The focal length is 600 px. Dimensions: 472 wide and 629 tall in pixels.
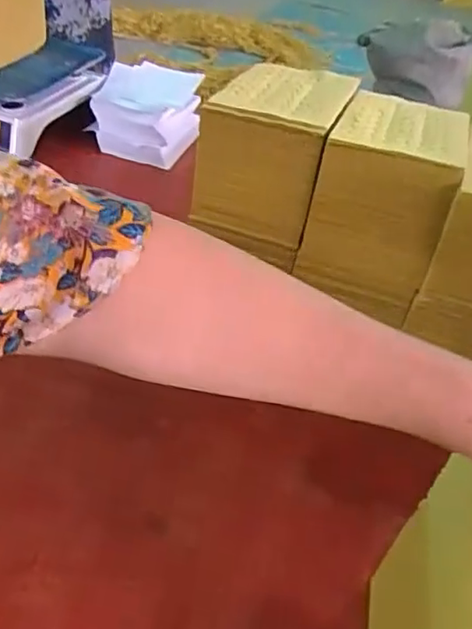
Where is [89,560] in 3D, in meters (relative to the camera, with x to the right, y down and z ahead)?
(-0.111, 0.186, 0.462)

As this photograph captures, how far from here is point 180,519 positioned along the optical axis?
0.50 metres

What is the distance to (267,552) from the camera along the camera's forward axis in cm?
48.4

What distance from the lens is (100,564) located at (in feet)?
1.51

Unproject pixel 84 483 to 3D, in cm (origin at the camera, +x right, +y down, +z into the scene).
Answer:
(-12.9, 14.3, 51.3)

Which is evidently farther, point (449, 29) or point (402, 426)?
point (449, 29)

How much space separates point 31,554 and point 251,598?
0.547 feet

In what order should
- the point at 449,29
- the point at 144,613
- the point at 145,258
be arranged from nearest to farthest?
the point at 145,258
the point at 144,613
the point at 449,29

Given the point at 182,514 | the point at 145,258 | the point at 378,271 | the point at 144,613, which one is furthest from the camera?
the point at 378,271

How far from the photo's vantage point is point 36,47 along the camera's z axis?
0.89 meters

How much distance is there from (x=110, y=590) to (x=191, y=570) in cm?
6.2

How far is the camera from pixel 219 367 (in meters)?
0.31

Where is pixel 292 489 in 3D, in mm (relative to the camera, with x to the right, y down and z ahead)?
(47, 148, 523)

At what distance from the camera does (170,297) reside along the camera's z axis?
0.29 meters

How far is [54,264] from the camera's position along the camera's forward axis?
10.91 inches

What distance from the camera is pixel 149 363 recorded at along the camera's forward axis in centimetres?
31.1

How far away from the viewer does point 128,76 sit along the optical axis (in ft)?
2.96

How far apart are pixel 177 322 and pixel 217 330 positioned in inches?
0.79

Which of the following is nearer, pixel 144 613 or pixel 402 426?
pixel 402 426

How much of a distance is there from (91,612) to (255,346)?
259 millimetres

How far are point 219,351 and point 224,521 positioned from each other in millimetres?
247

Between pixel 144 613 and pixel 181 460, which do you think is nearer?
pixel 144 613

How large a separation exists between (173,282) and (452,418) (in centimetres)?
14.5
